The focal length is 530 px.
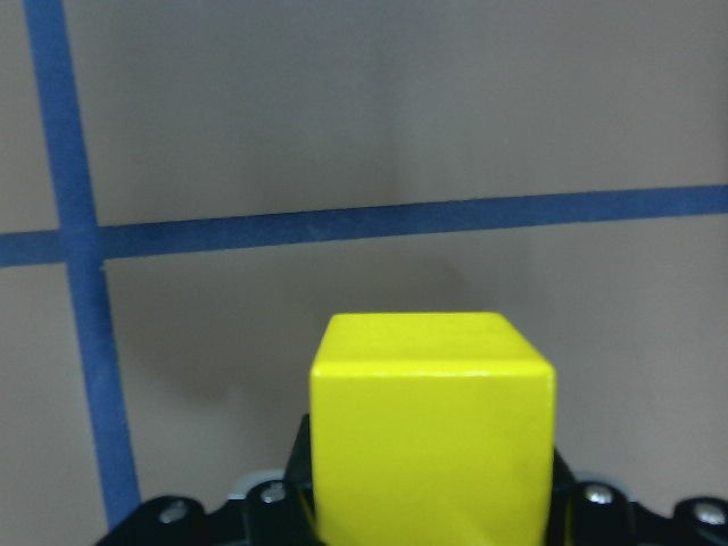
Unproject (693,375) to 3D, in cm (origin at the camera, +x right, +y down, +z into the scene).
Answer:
(12.2, 4.0, 20.2)

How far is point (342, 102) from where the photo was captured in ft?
0.55

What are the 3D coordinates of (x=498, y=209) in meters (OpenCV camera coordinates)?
(0.043, -0.021, 0.181)

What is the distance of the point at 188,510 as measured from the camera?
101 millimetres

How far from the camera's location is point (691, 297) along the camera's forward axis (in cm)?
19.7

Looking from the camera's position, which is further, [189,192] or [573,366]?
[573,366]

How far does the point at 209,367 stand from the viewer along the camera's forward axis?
0.584ft

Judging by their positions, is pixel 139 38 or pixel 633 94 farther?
pixel 633 94

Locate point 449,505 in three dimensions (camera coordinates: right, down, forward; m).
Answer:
(0.016, 0.050, 0.113)

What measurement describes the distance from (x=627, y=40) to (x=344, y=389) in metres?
0.15

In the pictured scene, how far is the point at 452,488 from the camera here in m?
0.11

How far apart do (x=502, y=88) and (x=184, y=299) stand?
12.5 cm

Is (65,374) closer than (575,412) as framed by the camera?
Yes

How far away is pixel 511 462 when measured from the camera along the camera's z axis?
112 mm

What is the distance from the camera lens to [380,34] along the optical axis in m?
0.17

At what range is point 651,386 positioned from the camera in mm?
201

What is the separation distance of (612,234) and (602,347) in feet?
0.14

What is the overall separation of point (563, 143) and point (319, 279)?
9.5cm

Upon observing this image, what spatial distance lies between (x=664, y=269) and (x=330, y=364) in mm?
142

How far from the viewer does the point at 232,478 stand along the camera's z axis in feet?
0.61

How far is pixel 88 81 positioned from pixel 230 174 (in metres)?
0.05
